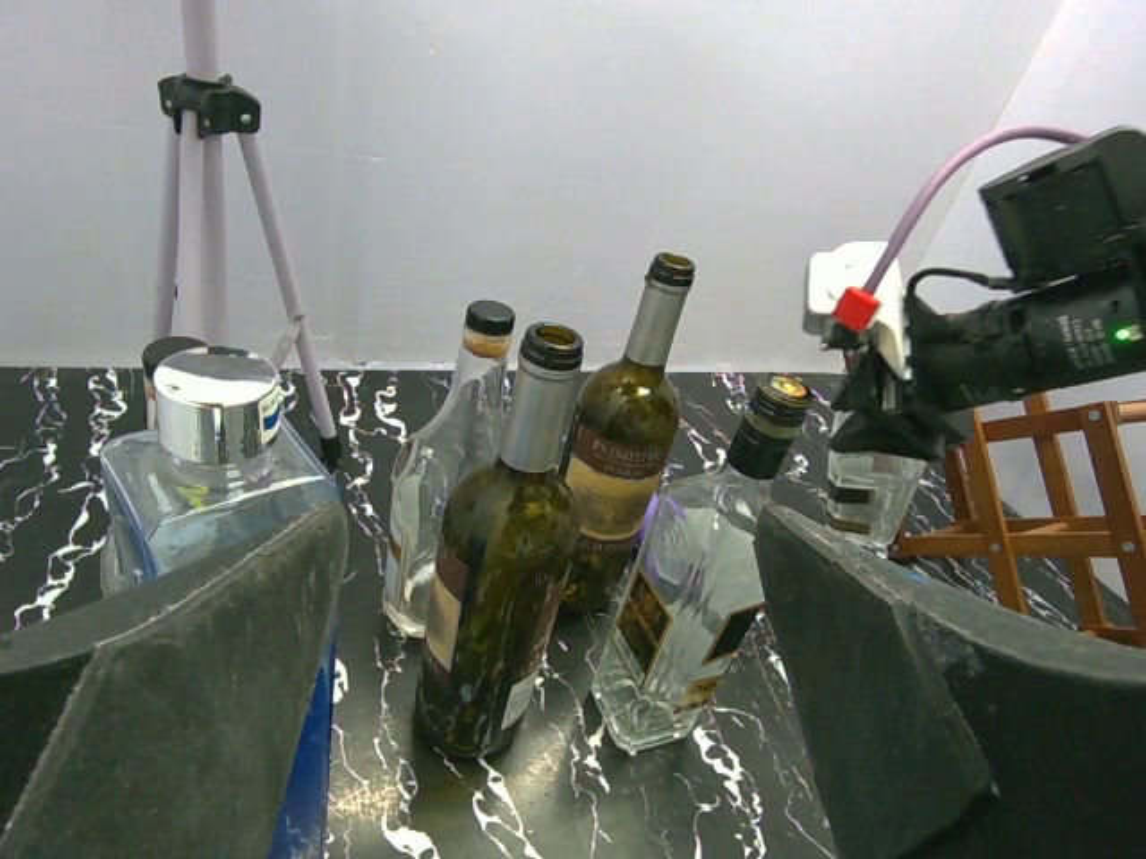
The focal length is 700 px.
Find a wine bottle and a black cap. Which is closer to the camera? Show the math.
Wine bottle: at (507, 544), depth ≈ 35.3 cm
Black cap: at (487, 317), depth ≈ 40.4 cm
Comparison: 35.3 < 40.4
Closer to the camera: wine bottle
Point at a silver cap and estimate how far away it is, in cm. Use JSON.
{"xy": [217, 392], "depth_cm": 20.2}
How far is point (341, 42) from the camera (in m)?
0.620
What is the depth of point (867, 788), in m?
0.099
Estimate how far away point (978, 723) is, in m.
0.073
